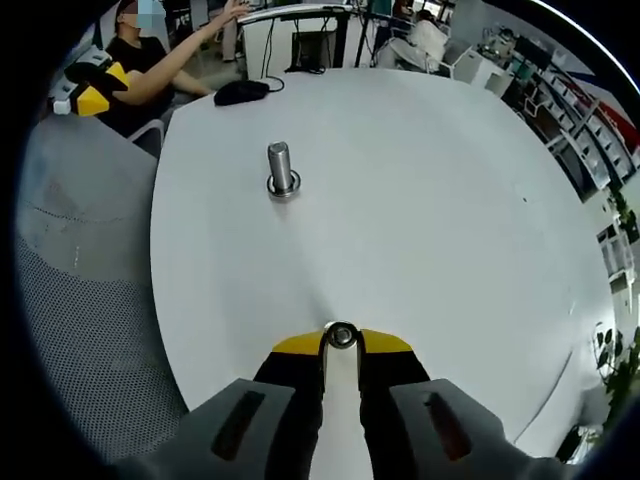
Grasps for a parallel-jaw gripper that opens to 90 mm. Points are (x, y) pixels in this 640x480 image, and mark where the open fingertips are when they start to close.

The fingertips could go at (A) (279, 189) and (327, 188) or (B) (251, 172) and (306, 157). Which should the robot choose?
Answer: B

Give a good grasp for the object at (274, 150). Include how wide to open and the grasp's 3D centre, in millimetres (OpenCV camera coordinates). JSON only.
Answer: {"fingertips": [[260, 173], [301, 165]], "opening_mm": 42, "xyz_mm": [-53, -67, 199]}

